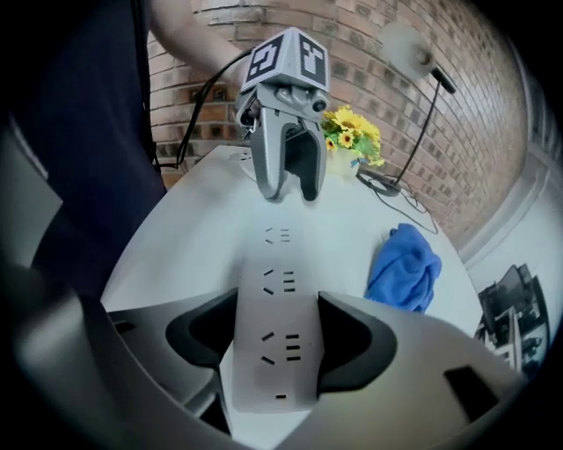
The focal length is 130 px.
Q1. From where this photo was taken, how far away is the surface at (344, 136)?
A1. Measured from the camera, the surface at (344, 136) is 24.9 centimeters away.

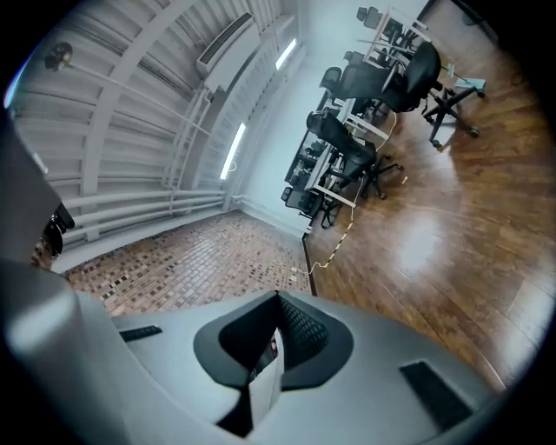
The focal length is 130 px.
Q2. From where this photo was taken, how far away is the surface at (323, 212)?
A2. Measured from the camera, the surface at (323, 212) is 323.6 centimeters away.

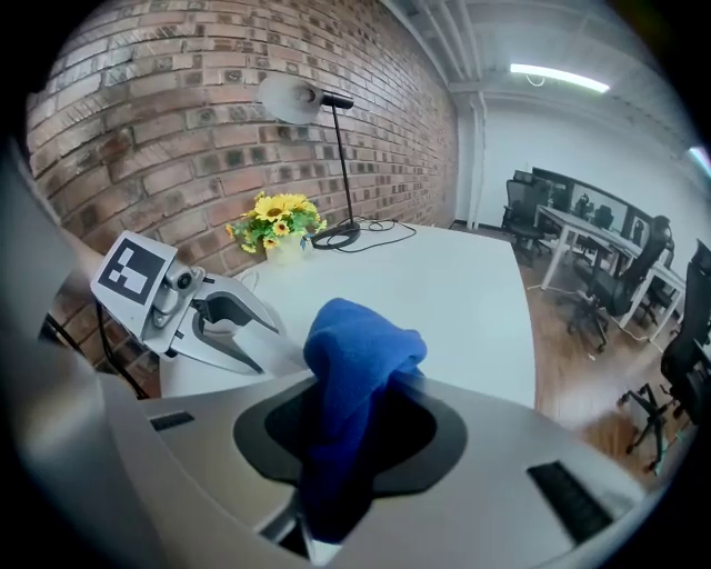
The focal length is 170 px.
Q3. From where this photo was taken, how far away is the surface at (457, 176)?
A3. Measured from the camera, the surface at (457, 176) is 250.6 centimeters away.

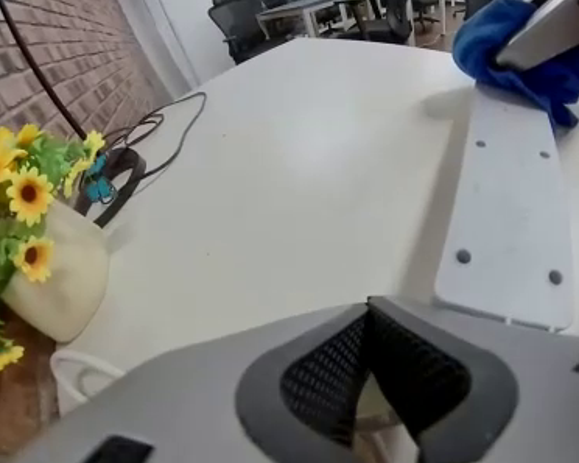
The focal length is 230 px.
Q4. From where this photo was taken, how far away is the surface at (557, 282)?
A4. Measured from the camera, the surface at (557, 282) is 6.4 centimeters away.

